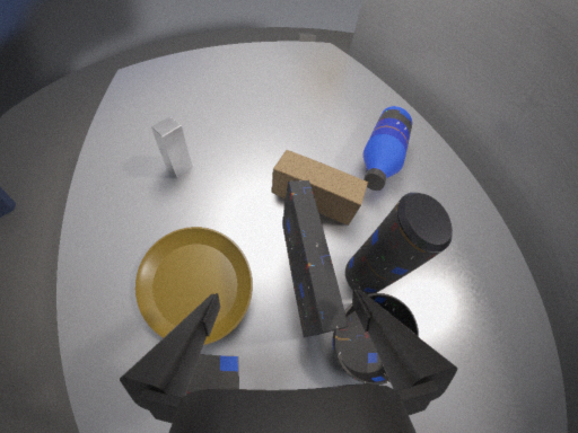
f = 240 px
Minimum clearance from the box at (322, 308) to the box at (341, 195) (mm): 25 millimeters
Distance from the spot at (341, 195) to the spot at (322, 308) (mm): 141 millimeters
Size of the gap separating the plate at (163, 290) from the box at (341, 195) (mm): 88 millimeters
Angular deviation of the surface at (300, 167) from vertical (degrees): 90°
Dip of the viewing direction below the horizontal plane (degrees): 58°
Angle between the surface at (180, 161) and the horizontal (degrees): 90°
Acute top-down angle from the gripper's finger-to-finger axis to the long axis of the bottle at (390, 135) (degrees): 59°
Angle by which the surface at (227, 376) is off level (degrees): 0°
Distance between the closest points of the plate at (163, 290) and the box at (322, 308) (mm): 43 millimeters
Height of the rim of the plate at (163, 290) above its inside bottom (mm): 11 millimeters
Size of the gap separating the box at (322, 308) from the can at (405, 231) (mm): 40 millimeters
